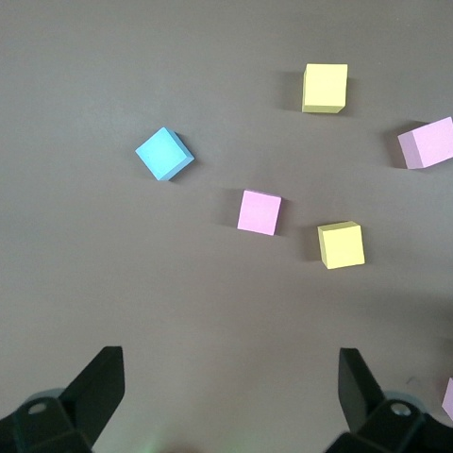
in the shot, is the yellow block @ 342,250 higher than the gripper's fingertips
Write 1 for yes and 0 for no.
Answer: 1
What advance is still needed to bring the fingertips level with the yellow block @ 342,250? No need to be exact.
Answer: 42 cm
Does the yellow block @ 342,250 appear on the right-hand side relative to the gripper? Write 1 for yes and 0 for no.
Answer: 1
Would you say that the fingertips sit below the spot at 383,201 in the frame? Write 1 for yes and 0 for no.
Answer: 1
